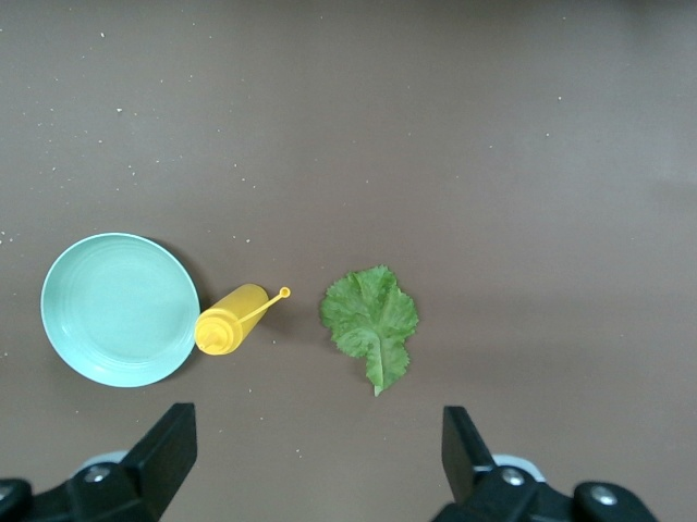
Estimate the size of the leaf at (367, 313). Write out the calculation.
Physical span ≈ 14.4 cm
Edge pixels: (341, 278), (407, 365)
Apparent span = √((407 - 341)² + (365 - 278)²) = 109 px
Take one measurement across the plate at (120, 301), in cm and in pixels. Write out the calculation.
Physical span ≈ 19.9 cm
Edge pixels: (105, 384), (133, 234)
Apparent span = √((133 - 105)² + (384 - 234)²) = 153 px
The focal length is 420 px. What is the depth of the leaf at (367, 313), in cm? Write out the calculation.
Depth = focal length · physical span / apparent span = 420 · 14.4 / 109 = 55.5 cm
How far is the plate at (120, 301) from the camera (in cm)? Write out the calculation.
Depth = focal length · physical span / apparent span = 420 · 19.9 / 153 = 54.6 cm
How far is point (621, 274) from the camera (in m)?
0.548
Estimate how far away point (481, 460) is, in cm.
11.4
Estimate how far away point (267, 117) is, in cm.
51.7
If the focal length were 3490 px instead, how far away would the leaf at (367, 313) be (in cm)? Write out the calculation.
Depth = focal length · physical span / apparent span = 3490 · 14.4 / 109 = 461.1 cm
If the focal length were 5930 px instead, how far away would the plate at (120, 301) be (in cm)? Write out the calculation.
Depth = focal length · physical span / apparent span = 5930 · 19.9 / 153 = 771.3 cm
